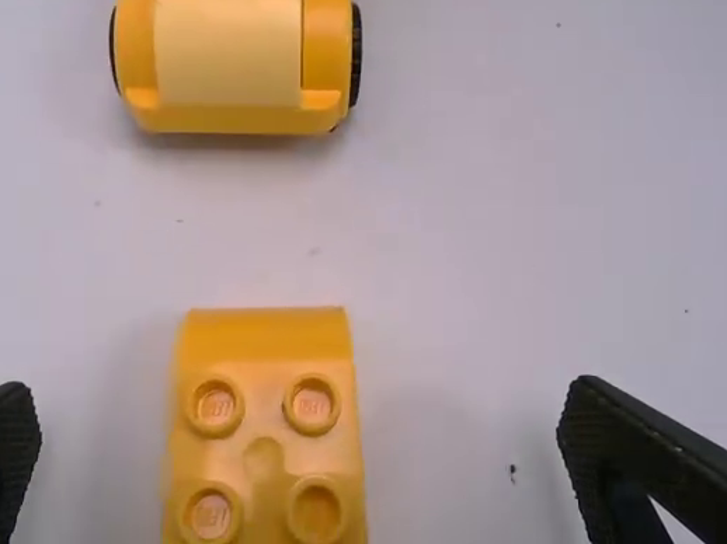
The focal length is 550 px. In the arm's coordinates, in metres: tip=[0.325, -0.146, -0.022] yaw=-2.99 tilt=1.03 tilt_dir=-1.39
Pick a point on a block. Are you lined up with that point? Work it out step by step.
Block: at (265, 446)
Where the gripper would land if lowered straight down: (301, 411)
Gap right in the image ≈ -0.005 m
Gap up in the image ≈ -0.006 m
Image right, in the arm's axes = (cos(yaw), sin(yaw)) = (cos(-2.99), sin(-2.99)) = (-0.989, -0.151)
Image up, in the arm's axes = (-sin(yaw), cos(yaw)) = (0.151, -0.989)
Move = gap right × image right + gap up × image up = -0.005 × (-0.989, -0.151) + (-0.006) × (0.151, -0.989) = (0.004, 0.007) m
Goal = tip + move = (0.325, -0.146) + (0.004, 0.007) = (0.329, -0.139) m
Length of the move = √(0.004² + 0.007²) = 0.008 m
Lined up (within 0.02 m)? 0.008 < 0.02, so yes
